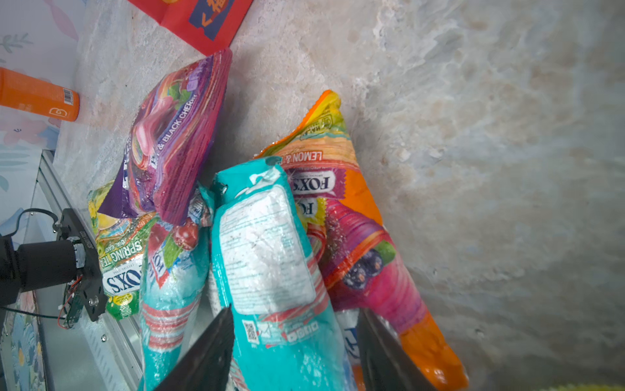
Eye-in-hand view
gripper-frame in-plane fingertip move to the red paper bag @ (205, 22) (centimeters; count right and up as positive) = -7.4, 12.7
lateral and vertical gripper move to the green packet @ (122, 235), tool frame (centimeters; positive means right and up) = -18.7, -5.7
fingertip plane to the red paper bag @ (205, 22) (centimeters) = 16.8
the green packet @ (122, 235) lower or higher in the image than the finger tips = higher
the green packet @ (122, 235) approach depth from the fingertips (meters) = 0.137
